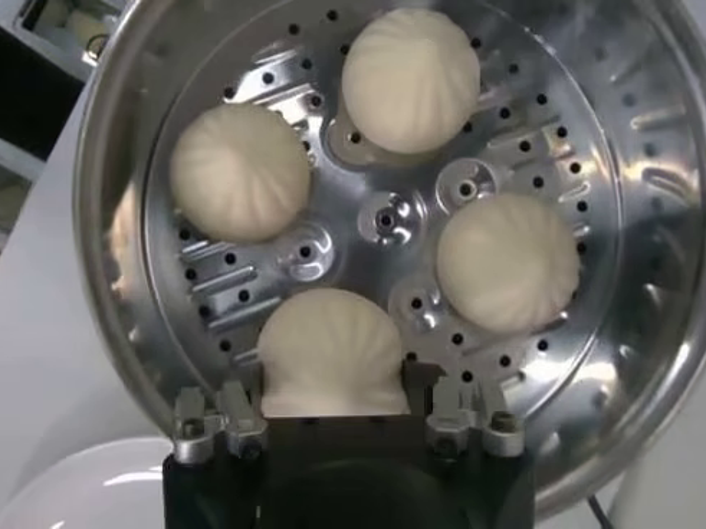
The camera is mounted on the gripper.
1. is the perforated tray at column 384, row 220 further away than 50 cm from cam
nope
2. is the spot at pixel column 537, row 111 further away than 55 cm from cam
nope
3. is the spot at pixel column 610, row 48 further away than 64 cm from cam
nope
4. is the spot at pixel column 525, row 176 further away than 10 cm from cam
yep
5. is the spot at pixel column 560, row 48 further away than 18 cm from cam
yep
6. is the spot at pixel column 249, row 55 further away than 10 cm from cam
yep
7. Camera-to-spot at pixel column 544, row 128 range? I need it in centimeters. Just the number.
28.8
